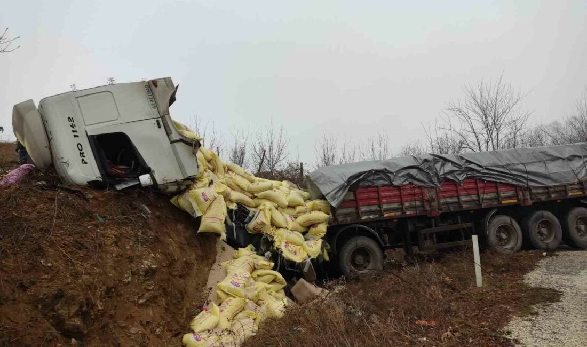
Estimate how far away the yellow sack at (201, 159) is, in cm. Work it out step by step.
Opposite edges: (198, 150), (202, 171)
True size: about 38.5 cm
Size in the image = sqrt((202 - 198)^2 + (171 - 150)^2) = 21 px
Focal length: about 390 px
Depth = focal length * true size / size in the image = 390 * 38.5 / 21 = 715.0 cm
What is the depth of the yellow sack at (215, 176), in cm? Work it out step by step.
Opposite edges: (205, 170), (222, 181)
True size: about 36.7 cm
Size in the image = sqrt((222 - 205)^2 + (181 - 170)^2) = 20 px
Depth = focal length * true size / size in the image = 390 * 36.7 / 20 = 715.7 cm
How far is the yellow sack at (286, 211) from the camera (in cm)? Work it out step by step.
Opposite edges: (277, 207), (294, 212)
True size: about 33.6 cm
Size in the image = sqrt((294 - 277)^2 + (212 - 207)^2) = 18 px
Depth = focal length * true size / size in the image = 390 * 33.6 / 18 = 728.0 cm
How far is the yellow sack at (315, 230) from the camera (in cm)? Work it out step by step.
Opposite edges: (307, 230), (326, 230)
True size: about 35.1 cm
Size in the image = 326 - 307 = 19 px
Depth = focal length * true size / size in the image = 390 * 35.1 / 19 = 720.5 cm
